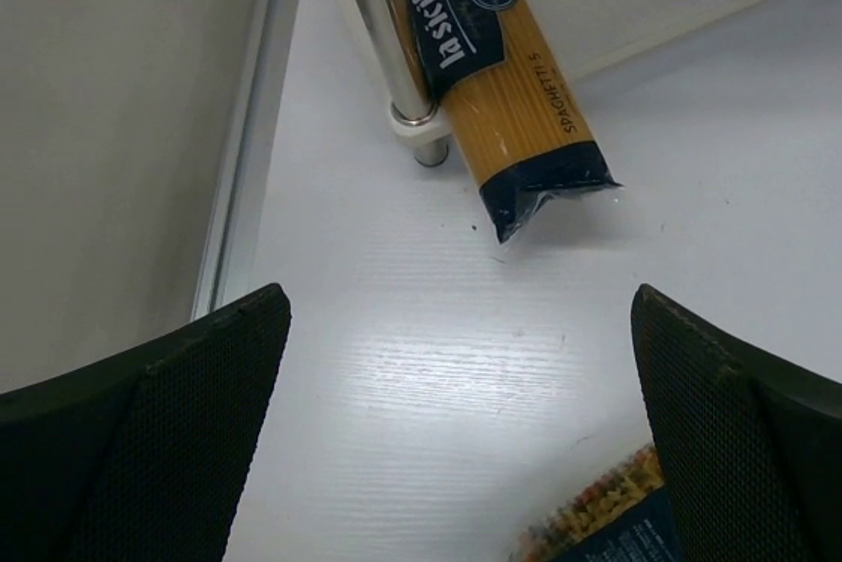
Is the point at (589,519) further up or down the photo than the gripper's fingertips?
The point at (589,519) is further down in the photo.
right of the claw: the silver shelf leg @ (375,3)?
nope
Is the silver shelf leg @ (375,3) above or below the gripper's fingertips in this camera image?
In the camera image, the silver shelf leg @ (375,3) is above the gripper's fingertips.
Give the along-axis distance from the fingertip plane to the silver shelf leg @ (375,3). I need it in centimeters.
I'd say 17.2cm.
